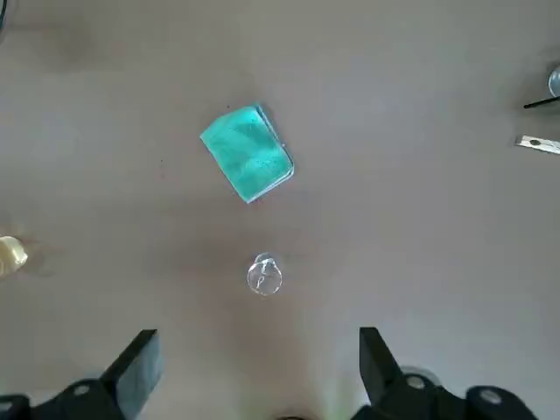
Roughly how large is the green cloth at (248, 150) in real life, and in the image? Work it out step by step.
True span ~ 14.6 cm
Edge pixels: (226, 115), (272, 187)
Apparent span = sqrt((272 - 226)**2 + (187 - 115)**2) = 85 px
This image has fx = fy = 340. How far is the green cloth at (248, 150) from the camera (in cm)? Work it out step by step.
Depth = focal length * true span / apparent span = 340 * 14.6 / 85 = 58.4 cm
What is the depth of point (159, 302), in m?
0.672
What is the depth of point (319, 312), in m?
0.657
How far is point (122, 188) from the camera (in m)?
0.630
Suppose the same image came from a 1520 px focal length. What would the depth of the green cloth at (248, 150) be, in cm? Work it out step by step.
Depth = focal length * true span / apparent span = 1520 * 14.6 / 85 = 261.1 cm
